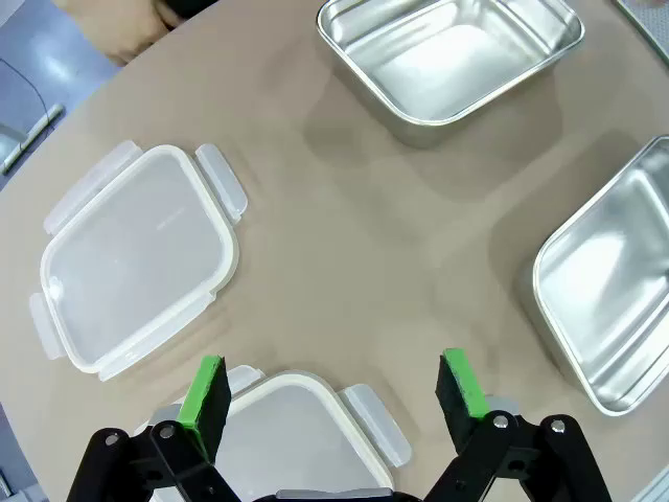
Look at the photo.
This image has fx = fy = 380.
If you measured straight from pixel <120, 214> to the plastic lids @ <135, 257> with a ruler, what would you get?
4.0 cm

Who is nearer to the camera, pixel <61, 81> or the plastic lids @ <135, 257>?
the plastic lids @ <135, 257>

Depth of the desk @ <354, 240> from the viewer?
25.6 cm

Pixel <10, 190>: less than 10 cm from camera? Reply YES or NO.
NO

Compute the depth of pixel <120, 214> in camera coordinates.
27.5 cm

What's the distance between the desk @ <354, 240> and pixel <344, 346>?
7.2 cm

